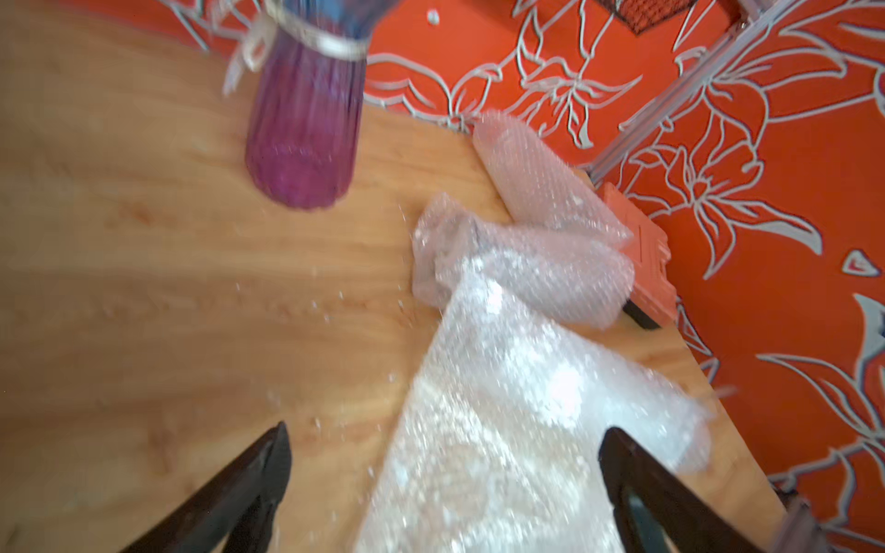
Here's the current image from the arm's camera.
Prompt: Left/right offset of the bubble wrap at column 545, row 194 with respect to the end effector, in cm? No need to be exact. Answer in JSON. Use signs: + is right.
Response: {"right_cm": 15}

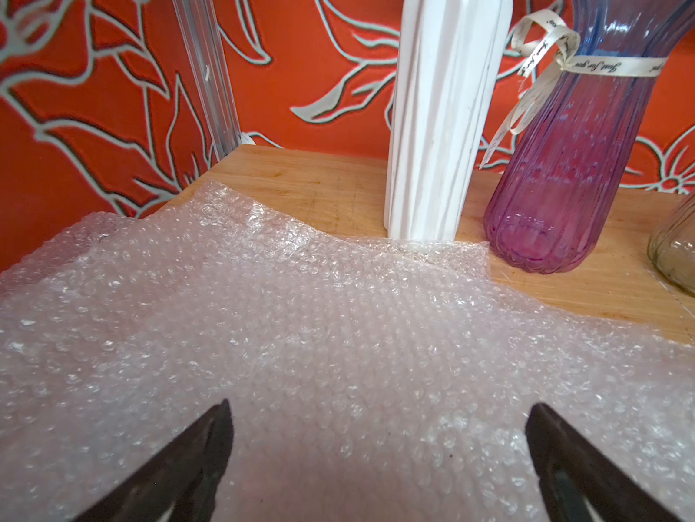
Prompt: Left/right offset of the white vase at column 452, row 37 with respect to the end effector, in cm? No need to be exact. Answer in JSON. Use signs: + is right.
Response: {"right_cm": 5}

